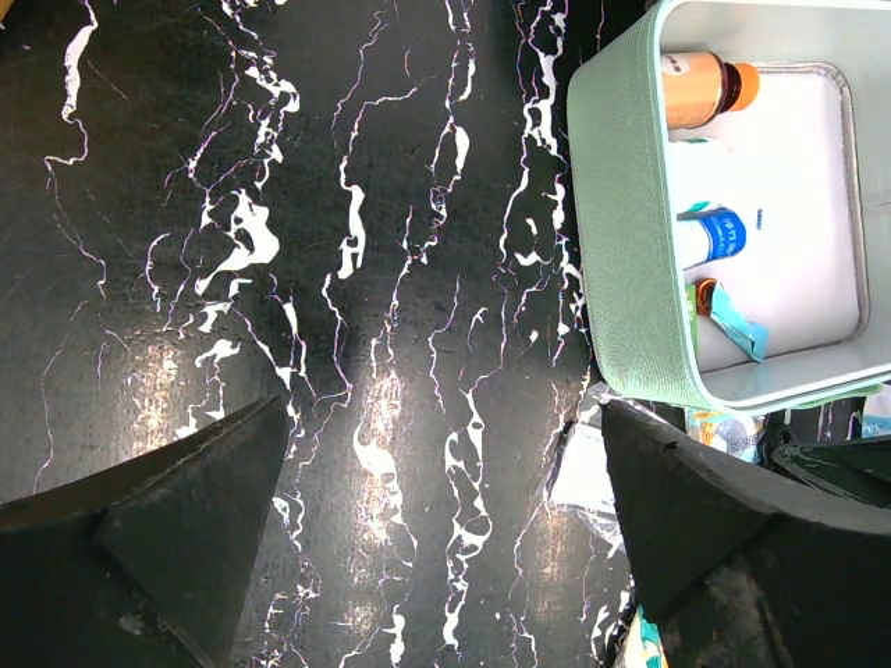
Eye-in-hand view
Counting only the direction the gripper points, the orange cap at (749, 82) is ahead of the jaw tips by two hundred fifty-eight millimetres.
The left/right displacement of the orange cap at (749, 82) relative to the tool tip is one hundred eighty-nine millimetres right.
